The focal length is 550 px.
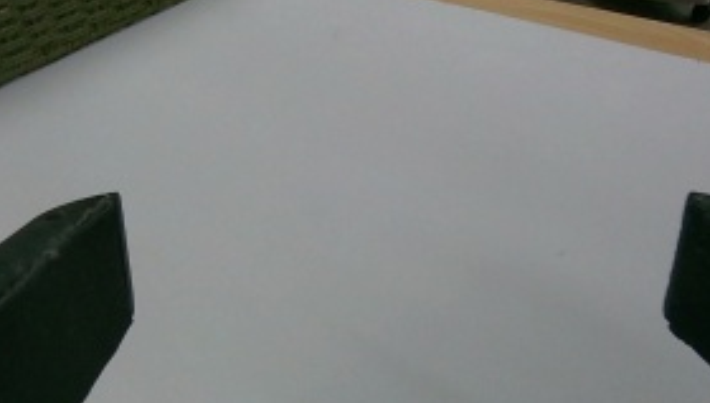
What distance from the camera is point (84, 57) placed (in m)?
0.437

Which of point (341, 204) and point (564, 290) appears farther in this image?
point (341, 204)

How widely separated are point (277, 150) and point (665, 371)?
0.733ft

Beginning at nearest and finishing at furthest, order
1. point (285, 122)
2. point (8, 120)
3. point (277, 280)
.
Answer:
point (277, 280) < point (285, 122) < point (8, 120)

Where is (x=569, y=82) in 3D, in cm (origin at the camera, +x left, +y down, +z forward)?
(-14.2, -7.9, 36.5)

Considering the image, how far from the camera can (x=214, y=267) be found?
26.4 centimetres

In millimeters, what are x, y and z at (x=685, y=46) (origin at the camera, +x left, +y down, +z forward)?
(-258, -121, 426)

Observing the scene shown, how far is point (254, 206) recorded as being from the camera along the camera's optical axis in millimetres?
295

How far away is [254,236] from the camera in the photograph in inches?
10.93

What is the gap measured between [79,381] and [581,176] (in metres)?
0.275

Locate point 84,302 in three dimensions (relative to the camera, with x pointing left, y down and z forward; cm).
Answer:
(3.9, 1.5, 7.9)

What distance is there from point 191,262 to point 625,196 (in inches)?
8.70

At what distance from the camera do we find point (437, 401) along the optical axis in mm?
210

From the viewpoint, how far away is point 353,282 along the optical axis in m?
0.254

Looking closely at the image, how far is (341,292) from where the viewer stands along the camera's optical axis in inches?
9.83

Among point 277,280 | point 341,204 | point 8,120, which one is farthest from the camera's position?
point 8,120

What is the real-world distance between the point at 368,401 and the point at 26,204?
0.226 meters

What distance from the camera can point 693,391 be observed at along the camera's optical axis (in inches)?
8.17

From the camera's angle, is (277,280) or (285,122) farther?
(285,122)

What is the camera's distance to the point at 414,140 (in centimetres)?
32.9

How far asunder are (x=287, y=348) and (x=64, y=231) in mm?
163

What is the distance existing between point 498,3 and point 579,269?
328 millimetres

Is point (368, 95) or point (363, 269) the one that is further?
point (368, 95)
